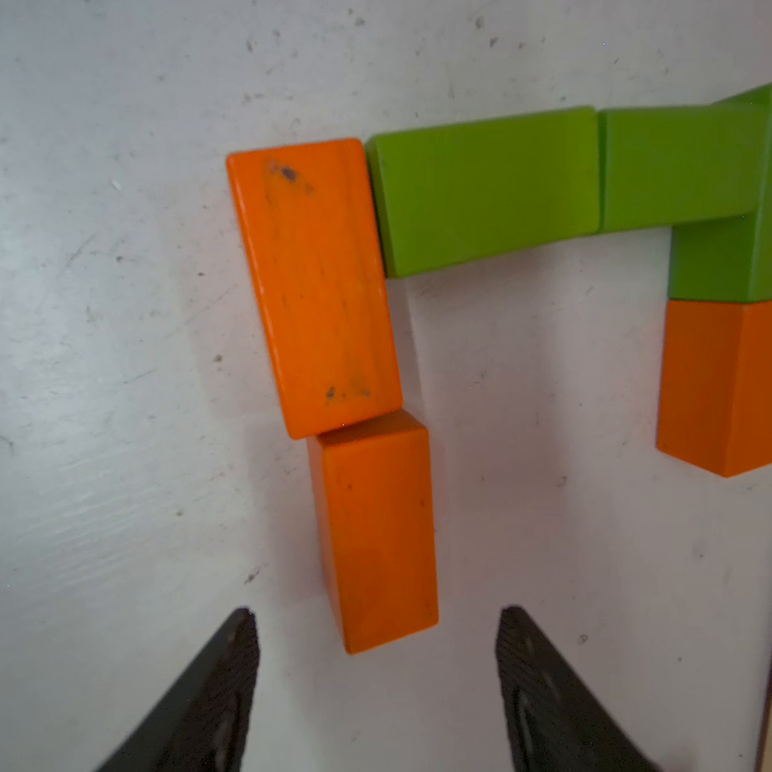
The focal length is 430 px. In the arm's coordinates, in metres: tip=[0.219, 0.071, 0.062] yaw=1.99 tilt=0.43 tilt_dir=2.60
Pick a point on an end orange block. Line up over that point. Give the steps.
End orange block: pixel (375, 529)
Going straight down, the gripper lands at: (354, 566)
Offset right in the image ≈ 0.005 m
Offset up in the image ≈ 0.010 m
Image right, in the arm's axes = (cos(yaw), sin(yaw)) = (cos(1.99), sin(1.99)) = (-0.407, 0.913)
Image up, in the arm's axes = (-sin(yaw), cos(yaw)) = (-0.913, -0.407)
Move = offset right × image right + offset up × image up = 0.005 × (-0.407, 0.913) + 0.010 × (-0.913, -0.407) = (-0.011, 0.000) m
New position = tip + move = (0.219, 0.071) + (-0.011, 0.000) = (0.208, 0.071) m
Length of the move = √((-0.011)² + 0.000²) = 0.011 m
Lined up before moving (within 0.02 m)? 0.011 < 0.02, so yes
